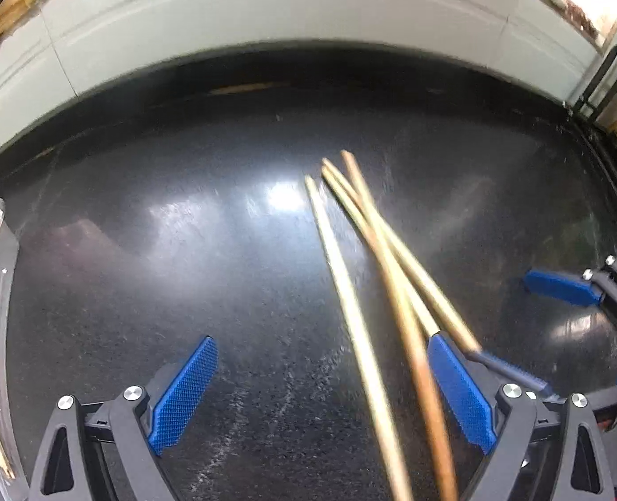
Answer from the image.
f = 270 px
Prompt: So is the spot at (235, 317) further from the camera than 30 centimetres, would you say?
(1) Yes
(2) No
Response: 2

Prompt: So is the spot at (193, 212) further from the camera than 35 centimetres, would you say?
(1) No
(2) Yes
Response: 1

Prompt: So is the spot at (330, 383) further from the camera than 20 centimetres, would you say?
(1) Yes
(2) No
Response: 2

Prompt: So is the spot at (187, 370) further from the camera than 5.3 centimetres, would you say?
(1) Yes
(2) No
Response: 1

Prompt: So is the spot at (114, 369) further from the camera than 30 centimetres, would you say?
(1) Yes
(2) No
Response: 2

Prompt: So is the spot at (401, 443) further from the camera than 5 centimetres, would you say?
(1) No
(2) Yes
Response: 2

